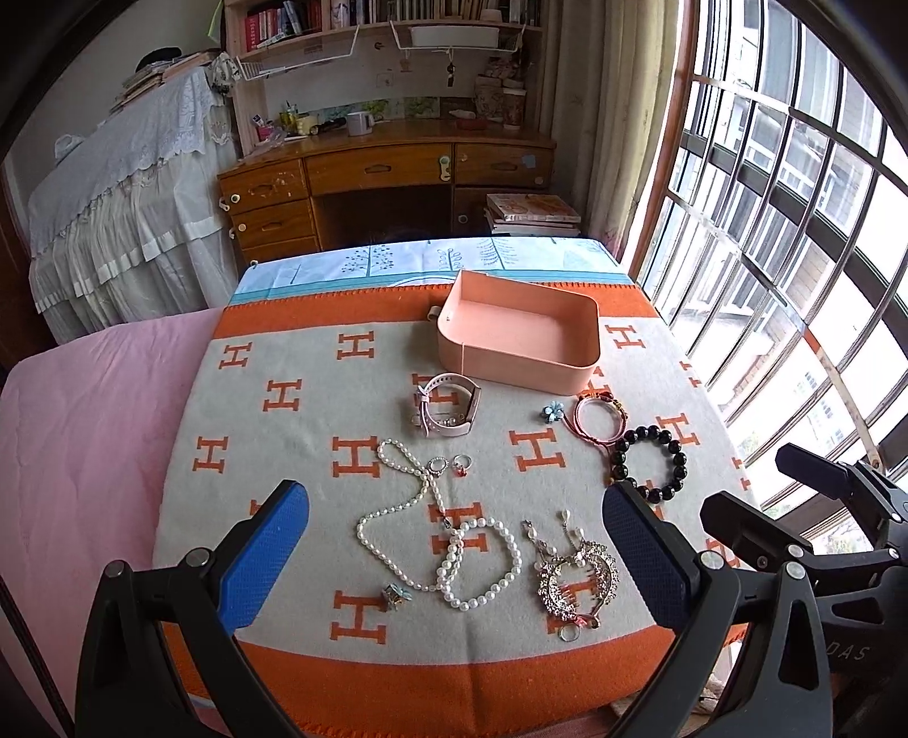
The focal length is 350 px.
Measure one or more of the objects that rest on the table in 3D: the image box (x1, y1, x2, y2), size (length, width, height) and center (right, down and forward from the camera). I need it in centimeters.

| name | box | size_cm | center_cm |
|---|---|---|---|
| pink wristwatch | [417, 373, 481, 437] | [7.0, 5.6, 2.7] | [-0.5, 3.5, 34.0] |
| pink plastic box | [438, 271, 600, 396] | [18.9, 14.5, 4.9] | [7.4, -4.5, 39.4] |

